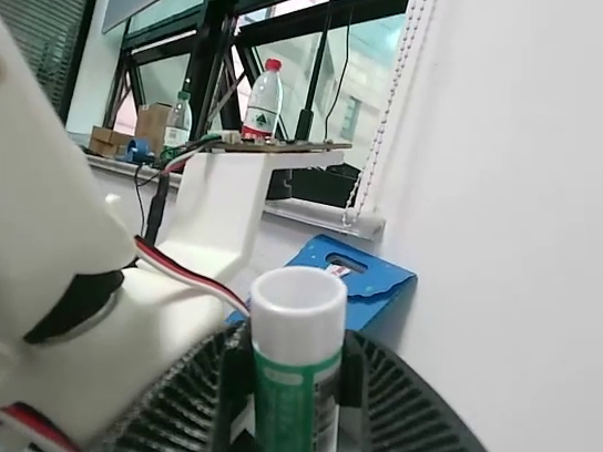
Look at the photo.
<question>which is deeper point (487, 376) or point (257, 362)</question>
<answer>Point (487, 376)</answer>
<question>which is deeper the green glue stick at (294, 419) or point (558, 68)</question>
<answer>Point (558, 68)</answer>
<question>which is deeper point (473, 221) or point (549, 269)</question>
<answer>Point (473, 221)</answer>
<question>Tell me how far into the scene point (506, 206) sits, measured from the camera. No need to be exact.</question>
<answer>~0.52 m</answer>
